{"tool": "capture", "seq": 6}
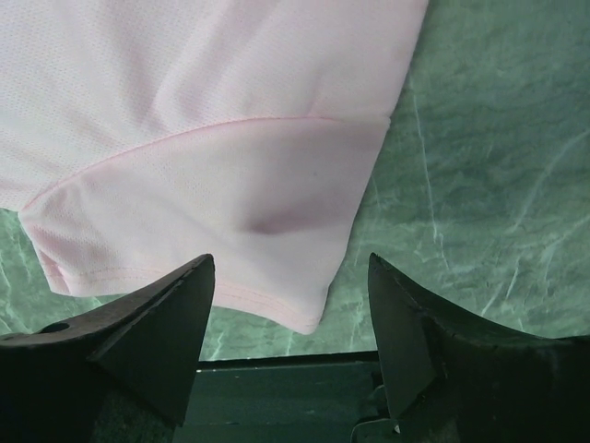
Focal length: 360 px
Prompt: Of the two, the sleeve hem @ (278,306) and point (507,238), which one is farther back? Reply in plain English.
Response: My answer is the sleeve hem @ (278,306).

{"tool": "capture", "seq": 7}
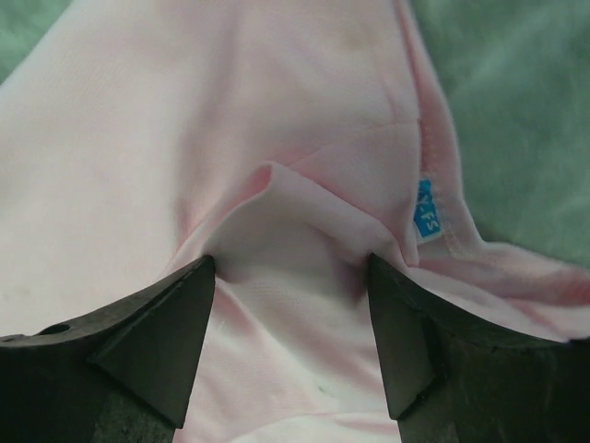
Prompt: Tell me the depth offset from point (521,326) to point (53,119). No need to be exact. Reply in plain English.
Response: Around -23 mm, I think.

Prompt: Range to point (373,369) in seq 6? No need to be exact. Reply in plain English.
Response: Looks like 229 mm.

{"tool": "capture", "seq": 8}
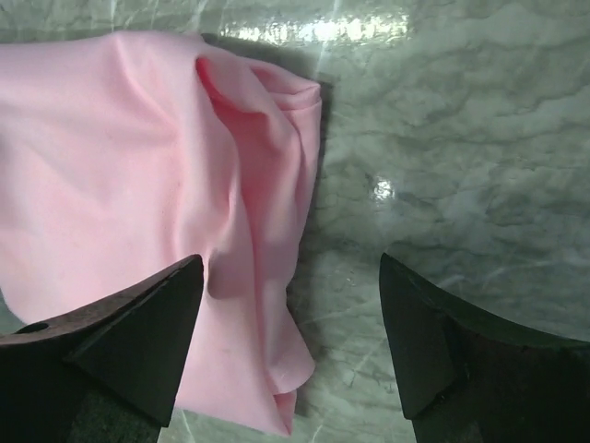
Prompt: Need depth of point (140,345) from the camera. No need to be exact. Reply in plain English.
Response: It's roughly 92 mm from the lens.

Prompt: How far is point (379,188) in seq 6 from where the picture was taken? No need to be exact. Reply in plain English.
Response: That's 162 mm.

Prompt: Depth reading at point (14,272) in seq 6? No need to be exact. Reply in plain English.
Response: It's roughly 219 mm from the lens.

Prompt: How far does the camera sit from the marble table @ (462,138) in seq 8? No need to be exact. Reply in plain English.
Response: The depth is 120 mm.

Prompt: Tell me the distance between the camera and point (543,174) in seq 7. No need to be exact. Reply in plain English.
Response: 133 mm, roughly.

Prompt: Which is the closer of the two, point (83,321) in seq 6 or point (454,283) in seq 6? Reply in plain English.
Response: That's point (83,321) in seq 6.

